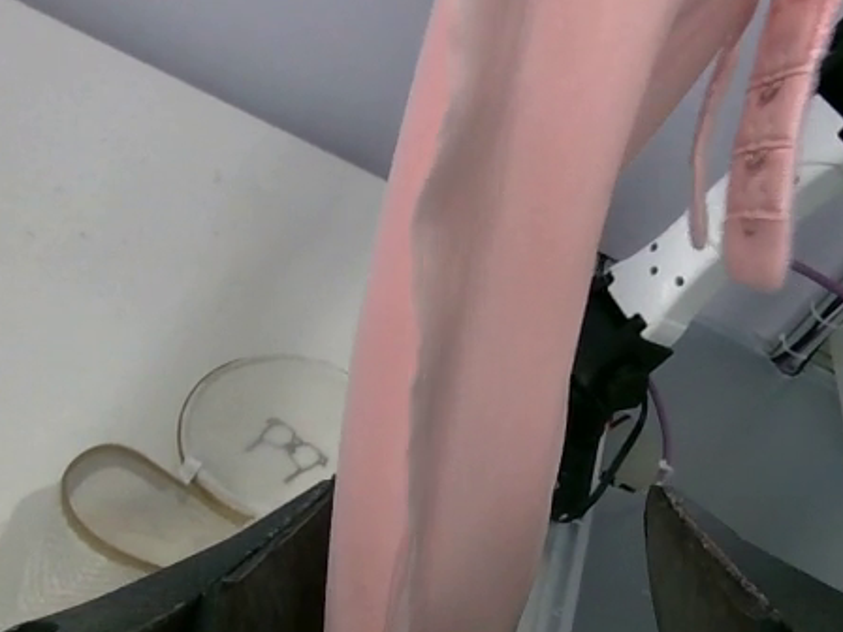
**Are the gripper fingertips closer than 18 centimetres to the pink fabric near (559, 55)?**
Yes.

